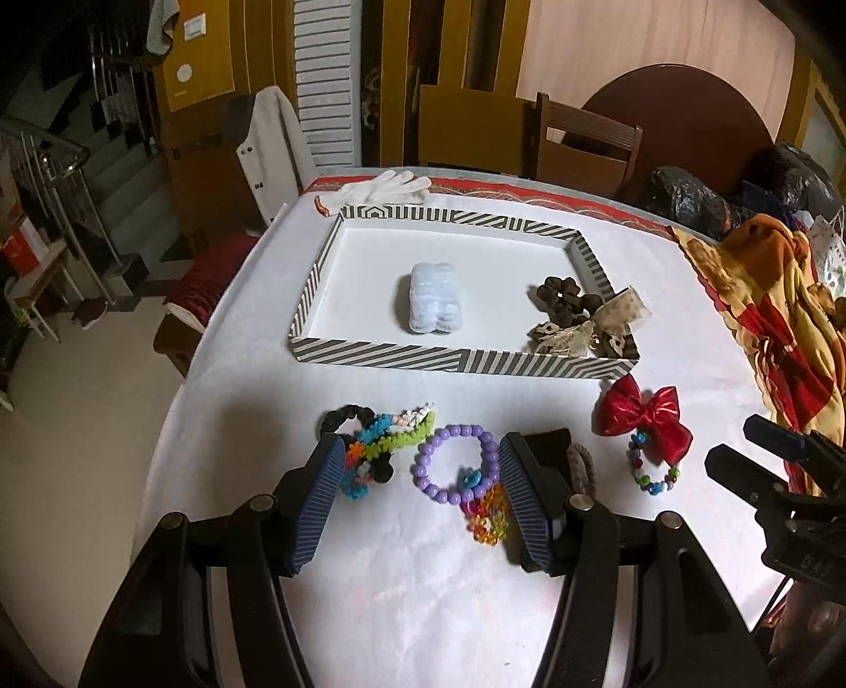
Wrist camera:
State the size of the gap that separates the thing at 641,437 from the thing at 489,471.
5.1in.
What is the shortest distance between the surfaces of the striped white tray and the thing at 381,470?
3.1in.
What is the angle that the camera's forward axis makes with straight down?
38 degrees.
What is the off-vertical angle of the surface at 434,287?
79 degrees.
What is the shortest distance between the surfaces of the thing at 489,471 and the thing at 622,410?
4.0in.
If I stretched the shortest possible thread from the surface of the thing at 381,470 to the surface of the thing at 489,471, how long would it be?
0.6in.
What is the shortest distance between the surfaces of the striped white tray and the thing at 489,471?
2.0in.
